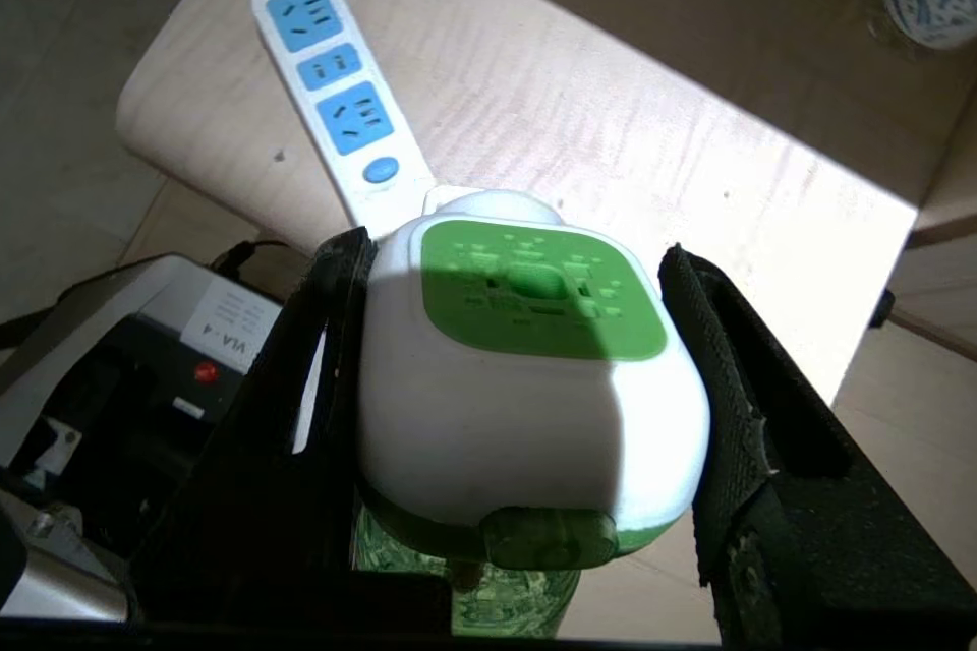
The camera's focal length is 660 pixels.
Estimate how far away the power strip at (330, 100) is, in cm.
37.8
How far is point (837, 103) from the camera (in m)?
0.42
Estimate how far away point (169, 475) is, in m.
0.92
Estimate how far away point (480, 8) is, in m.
0.42
